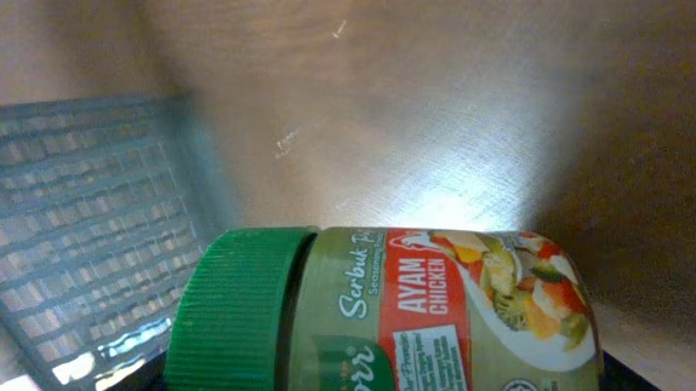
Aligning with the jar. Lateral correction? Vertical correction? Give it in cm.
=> right by 0.5, up by 2.4
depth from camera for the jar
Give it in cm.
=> 6.8
